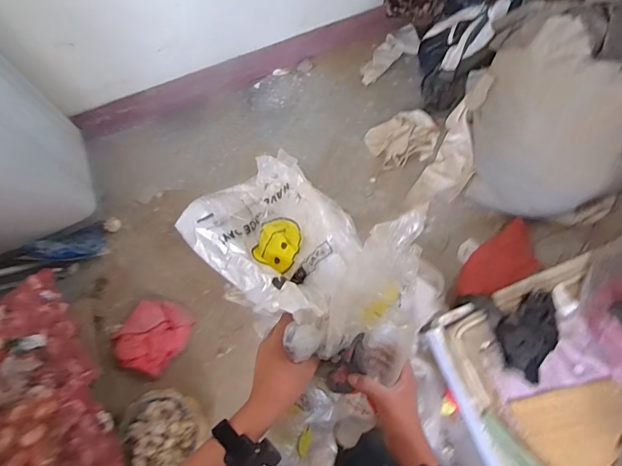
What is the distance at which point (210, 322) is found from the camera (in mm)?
1576

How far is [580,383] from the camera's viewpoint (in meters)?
1.123

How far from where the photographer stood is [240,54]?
5.816 ft

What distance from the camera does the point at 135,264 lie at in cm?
165.0

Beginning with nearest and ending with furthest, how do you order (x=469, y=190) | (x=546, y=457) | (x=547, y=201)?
(x=546, y=457), (x=547, y=201), (x=469, y=190)

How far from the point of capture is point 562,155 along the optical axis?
1.355m

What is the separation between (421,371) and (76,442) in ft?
3.542

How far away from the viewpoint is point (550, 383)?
3.707 ft

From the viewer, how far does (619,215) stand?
5.335 ft

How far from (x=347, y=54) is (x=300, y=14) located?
0.886 feet

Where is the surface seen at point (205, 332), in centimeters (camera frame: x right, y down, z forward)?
(-41.8, 39.5, 156.7)

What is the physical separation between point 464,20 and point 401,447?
1512 mm

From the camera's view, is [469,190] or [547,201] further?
[469,190]

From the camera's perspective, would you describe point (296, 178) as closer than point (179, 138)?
Yes

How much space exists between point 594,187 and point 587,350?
645mm

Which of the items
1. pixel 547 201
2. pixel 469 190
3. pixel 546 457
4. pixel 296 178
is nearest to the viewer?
pixel 296 178

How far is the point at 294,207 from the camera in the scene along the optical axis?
0.622 meters

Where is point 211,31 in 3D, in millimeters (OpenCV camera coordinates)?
(-420, -850, 1671)

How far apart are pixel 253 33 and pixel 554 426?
5.899 ft

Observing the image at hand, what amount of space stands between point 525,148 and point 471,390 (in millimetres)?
849

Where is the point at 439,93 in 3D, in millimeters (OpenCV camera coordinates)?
(533, -579, 1648)

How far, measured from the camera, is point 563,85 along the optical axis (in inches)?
48.74

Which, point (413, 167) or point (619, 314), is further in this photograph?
point (413, 167)
